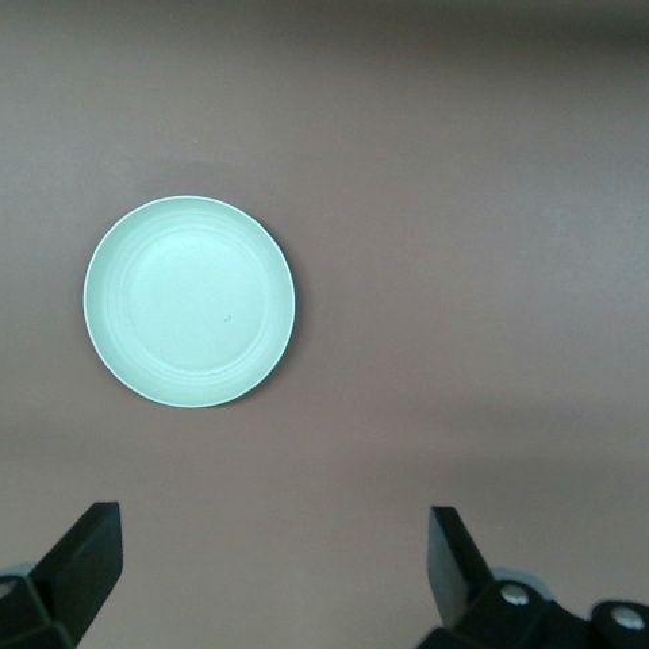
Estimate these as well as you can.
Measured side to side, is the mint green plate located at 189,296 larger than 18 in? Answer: no
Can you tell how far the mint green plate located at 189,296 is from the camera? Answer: 0.576 m
